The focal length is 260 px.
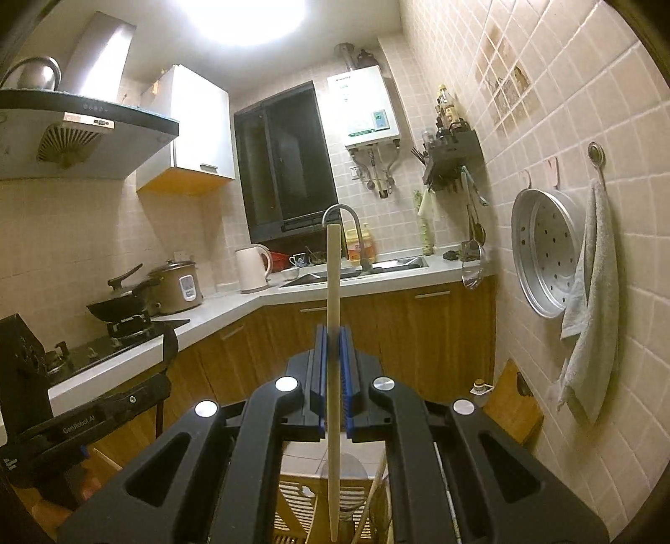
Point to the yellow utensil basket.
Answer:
(293, 497)

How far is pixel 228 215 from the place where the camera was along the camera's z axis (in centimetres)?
158.9

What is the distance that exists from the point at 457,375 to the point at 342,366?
1.139 meters

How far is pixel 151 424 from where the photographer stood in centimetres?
49.9

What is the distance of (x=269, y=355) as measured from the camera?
118.1 centimetres

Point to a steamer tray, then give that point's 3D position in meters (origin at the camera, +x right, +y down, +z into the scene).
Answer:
(544, 255), at (0.489, -0.040, 0.451)

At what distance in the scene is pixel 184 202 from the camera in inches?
55.89

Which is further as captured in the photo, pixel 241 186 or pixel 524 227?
pixel 241 186

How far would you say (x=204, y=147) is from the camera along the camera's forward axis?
3.845ft

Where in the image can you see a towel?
[594, 301]

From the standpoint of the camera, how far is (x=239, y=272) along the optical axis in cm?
130.8

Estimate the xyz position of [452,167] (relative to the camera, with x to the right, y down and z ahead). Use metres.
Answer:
(0.459, -0.410, 0.867)

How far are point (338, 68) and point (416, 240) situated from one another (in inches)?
52.49

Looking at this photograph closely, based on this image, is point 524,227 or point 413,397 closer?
point 413,397

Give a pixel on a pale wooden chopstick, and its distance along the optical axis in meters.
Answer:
(334, 268), 0.125 meters

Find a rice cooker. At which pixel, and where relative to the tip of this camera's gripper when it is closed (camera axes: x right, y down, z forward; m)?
[178, 286], offset (-0.736, 0.028, 0.931)

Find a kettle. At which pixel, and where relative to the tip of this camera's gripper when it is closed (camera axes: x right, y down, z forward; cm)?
(251,268), offset (-42.8, -5.9, 116.4)

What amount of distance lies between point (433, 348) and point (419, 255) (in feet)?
2.136

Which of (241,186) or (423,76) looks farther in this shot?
(241,186)

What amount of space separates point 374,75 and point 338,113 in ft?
1.175

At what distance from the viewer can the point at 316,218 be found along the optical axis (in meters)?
1.682

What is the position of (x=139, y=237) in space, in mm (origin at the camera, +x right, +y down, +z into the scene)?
(-1033, -187, 1072)

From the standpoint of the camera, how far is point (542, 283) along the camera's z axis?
46.2cm
